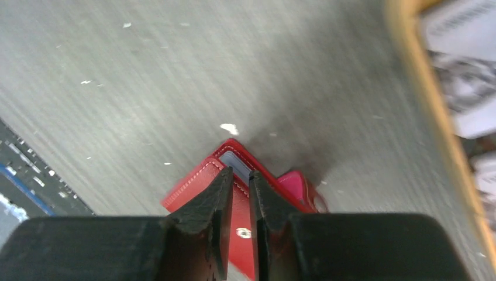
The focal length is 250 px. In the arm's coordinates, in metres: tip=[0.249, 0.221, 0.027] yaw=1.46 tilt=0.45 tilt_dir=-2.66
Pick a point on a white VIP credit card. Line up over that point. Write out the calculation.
White VIP credit card: at (458, 23)
Going straight down, the gripper lands at: (242, 168)
Offset right in the picture ~ 0.082 m
Offset up in the picture ~ 0.083 m
Picture right, in the arm's axes = (cos(yaw), sin(yaw)) = (cos(1.46), sin(1.46)) = (0.111, 0.994)
Picture up, in the arm's axes = (-sin(yaw), cos(yaw)) = (-0.994, 0.111)
Move = offset right * picture right + offset up * picture up = 0.082 * (0.111, 0.994) + 0.083 * (-0.994, 0.111) = (-0.073, 0.091) m
Target = tip + move = (0.249, 0.221) + (-0.073, 0.091) = (0.176, 0.312) m
Length of the move = sqrt((-0.073)**2 + 0.091**2) = 0.117 m
Lined up before the move (within 0.02 m)? 0.117 >= 0.02, so no
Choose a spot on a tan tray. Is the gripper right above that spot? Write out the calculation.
Tan tray: at (417, 58)
Going straight down, the gripper lands at: (242, 168)
Offset right in the picture ~ 0.074 m
Offset up in the picture ~ 0.070 m
Picture right, in the arm's axes = (cos(yaw), sin(yaw)) = (cos(1.46), sin(1.46)) = (0.111, 0.994)
Picture up, in the arm's axes = (-sin(yaw), cos(yaw)) = (-0.994, 0.111)
Move = offset right * picture right + offset up * picture up = 0.074 * (0.111, 0.994) + 0.070 * (-0.994, 0.111) = (-0.061, 0.081) m
Target = tip + move = (0.249, 0.221) + (-0.061, 0.081) = (0.188, 0.302) m
Length of the move = sqrt((-0.061)**2 + 0.081**2) = 0.101 m
Lined up (within 0.02 m)? 0.101 >= 0.02, so no
